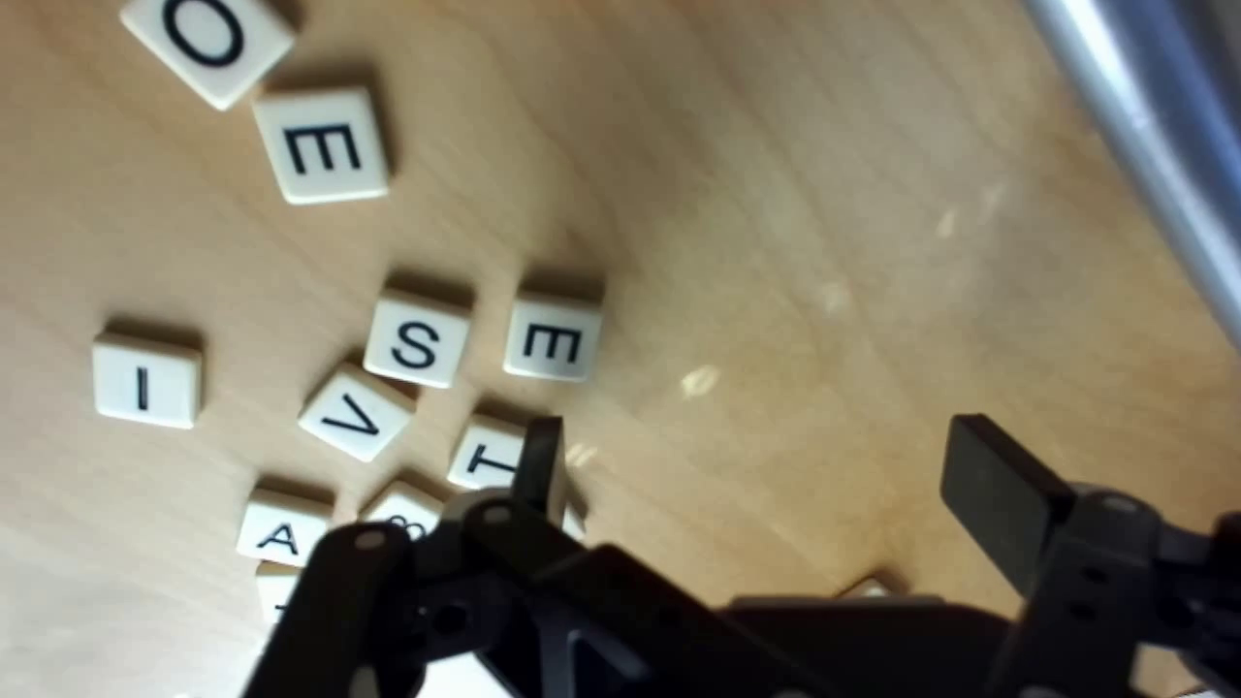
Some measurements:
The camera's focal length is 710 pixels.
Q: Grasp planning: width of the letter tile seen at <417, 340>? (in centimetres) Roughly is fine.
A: roughly 2 centimetres
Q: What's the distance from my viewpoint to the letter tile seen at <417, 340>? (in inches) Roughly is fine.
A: roughly 6 inches
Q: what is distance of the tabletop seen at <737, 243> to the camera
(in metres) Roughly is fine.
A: roughly 0.14 metres
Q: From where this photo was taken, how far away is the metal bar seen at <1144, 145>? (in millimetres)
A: roughly 125 millimetres
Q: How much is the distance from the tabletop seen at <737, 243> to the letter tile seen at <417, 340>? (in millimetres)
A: roughly 68 millimetres
